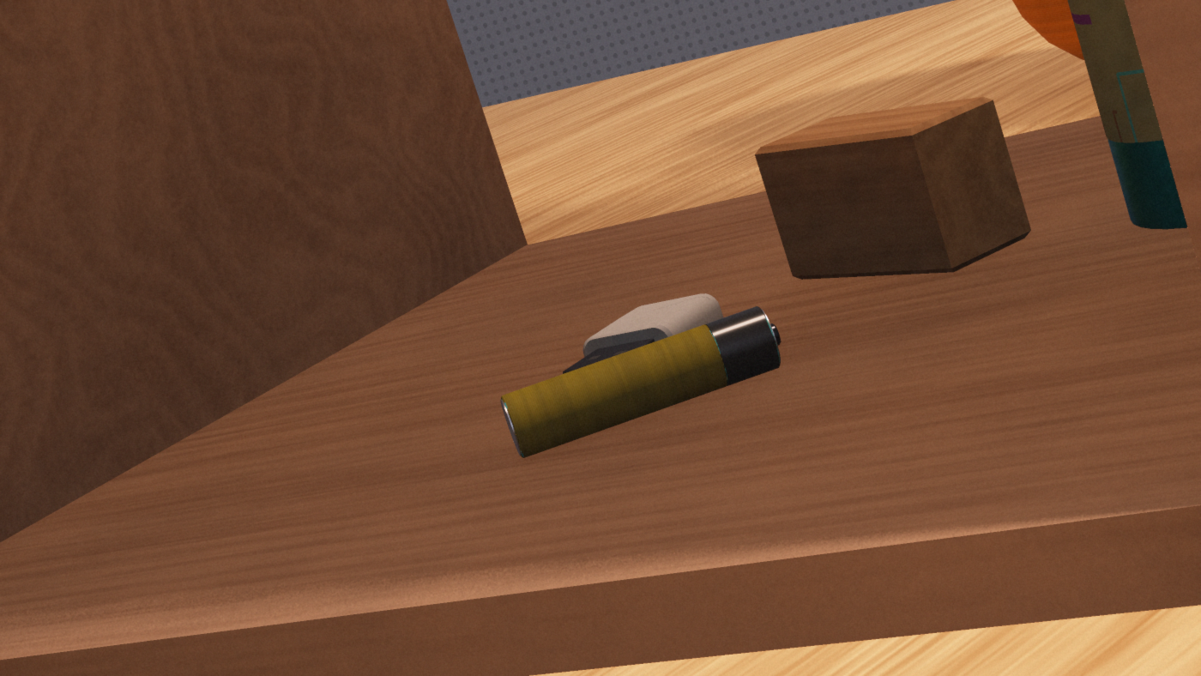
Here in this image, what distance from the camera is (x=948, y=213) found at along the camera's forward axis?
0.42 metres

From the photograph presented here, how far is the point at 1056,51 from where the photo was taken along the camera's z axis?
0.74 m

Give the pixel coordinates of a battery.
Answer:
[641, 381]

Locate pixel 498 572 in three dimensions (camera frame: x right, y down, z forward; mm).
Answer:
(-14, 31, 332)

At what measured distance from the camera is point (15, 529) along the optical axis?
18.34 inches

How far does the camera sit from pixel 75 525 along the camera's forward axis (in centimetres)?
45.5

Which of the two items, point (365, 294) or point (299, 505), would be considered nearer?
point (299, 505)

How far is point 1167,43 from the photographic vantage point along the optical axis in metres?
0.25

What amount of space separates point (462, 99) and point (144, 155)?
114 millimetres

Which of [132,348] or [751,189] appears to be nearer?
[132,348]

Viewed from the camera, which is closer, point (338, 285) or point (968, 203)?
point (968, 203)

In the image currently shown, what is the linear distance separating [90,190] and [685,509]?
206 millimetres

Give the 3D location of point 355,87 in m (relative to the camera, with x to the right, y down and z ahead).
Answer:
(-0.056, -0.058, 0.572)

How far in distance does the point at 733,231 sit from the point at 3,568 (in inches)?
7.08

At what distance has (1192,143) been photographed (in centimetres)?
25.5

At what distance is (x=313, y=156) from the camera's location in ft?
1.82

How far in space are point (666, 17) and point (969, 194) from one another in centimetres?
331.1

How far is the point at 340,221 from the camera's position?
560 millimetres
